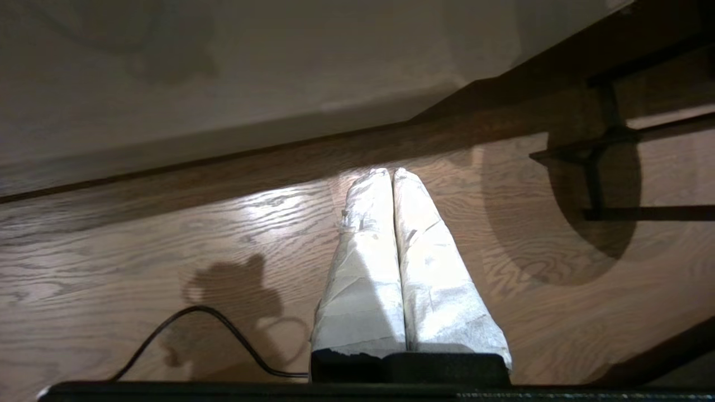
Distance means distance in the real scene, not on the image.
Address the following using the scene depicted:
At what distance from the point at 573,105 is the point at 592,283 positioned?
17.66 inches

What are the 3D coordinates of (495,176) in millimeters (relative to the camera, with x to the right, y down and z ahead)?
(309, -56, 826)

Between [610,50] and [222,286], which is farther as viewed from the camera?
[610,50]

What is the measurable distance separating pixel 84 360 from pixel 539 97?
1064 mm

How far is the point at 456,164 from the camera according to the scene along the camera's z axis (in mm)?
797

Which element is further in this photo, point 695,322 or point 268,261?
point 695,322

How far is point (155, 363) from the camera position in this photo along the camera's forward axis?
611 mm

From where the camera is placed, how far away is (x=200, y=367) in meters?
0.630

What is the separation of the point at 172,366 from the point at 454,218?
0.609 meters

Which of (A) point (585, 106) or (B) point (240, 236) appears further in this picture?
(A) point (585, 106)

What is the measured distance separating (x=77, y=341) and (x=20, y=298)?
108mm

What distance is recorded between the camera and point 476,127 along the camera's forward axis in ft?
2.682

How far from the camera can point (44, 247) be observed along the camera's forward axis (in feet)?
1.891

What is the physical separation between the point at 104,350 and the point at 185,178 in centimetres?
31.3

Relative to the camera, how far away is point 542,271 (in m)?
0.853

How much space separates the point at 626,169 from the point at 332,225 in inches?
31.64

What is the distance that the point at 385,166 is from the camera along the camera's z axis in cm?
74.9

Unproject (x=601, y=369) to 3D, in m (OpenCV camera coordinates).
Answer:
(0.601, 0.422, 0.894)

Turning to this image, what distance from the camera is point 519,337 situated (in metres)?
0.827

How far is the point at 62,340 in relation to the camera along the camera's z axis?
0.577 metres

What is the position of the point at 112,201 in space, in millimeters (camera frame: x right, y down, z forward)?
(-420, 2, 607)
